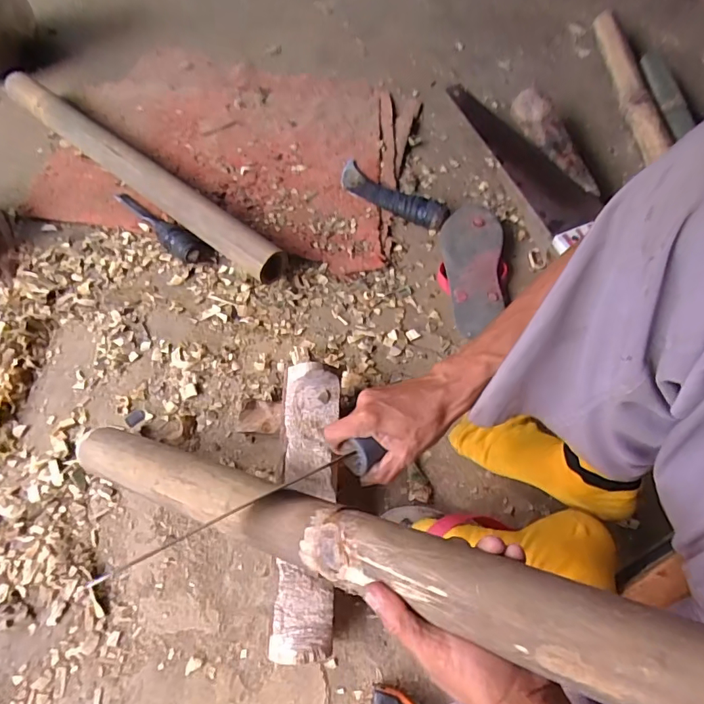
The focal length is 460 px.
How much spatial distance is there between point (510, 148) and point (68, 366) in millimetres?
722

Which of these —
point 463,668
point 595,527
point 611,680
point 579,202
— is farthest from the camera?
point 579,202

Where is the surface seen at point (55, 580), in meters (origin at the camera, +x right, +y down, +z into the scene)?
(-0.333, 0.256, 0.520)

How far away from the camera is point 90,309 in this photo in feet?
2.223

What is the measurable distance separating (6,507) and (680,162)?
2.327 feet

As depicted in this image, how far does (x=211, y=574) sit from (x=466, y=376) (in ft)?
1.234

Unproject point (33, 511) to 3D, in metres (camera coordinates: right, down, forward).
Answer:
(-0.379, 0.190, 0.551)

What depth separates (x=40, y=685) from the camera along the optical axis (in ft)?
1.576

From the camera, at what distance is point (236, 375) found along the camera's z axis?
63.7 centimetres

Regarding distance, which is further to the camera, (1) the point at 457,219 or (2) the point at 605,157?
(2) the point at 605,157

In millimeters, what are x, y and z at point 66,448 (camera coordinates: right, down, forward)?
(-359, 121, 583)

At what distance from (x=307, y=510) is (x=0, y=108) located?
103.1 cm

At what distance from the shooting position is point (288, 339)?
0.663 m

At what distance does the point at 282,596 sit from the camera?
0.474 m

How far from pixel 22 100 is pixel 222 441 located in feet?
2.441

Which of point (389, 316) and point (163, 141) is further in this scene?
point (163, 141)

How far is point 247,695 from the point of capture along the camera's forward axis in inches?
19.10

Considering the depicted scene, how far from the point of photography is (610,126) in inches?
32.24

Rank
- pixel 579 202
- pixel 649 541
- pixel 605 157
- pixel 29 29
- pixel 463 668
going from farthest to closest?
pixel 29 29 → pixel 605 157 → pixel 579 202 → pixel 649 541 → pixel 463 668

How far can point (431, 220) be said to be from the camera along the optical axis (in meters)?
0.709

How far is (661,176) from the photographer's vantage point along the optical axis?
0.679 feet

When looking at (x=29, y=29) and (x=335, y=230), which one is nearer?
(x=335, y=230)

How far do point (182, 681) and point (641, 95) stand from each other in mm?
1047
